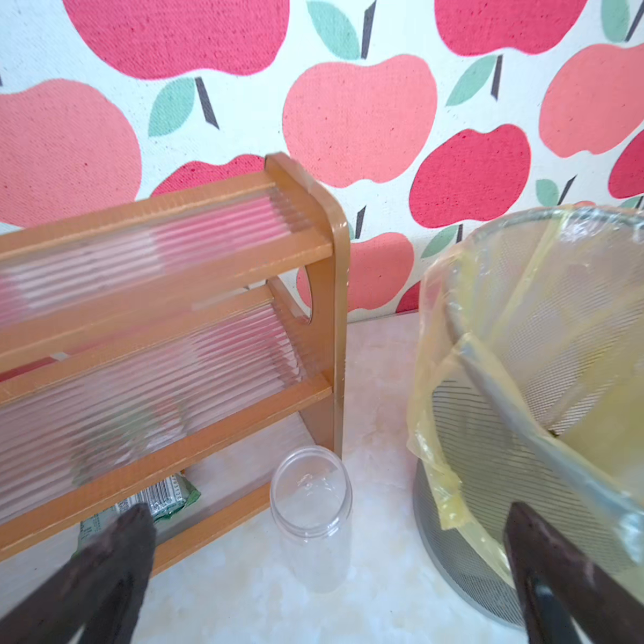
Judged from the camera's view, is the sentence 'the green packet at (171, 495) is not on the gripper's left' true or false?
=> false
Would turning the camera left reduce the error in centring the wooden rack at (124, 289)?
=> yes
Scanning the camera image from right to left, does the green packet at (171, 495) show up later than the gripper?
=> yes
